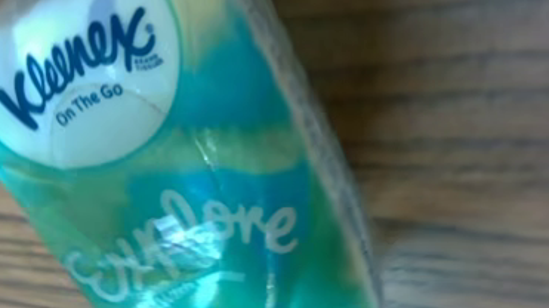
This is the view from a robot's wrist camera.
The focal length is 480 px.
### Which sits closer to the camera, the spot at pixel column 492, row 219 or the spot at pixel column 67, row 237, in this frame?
the spot at pixel column 67, row 237

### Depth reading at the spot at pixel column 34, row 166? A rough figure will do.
about 3 inches

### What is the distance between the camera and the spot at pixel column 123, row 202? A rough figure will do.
about 3 inches

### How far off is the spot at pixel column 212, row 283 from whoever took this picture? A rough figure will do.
about 3 inches

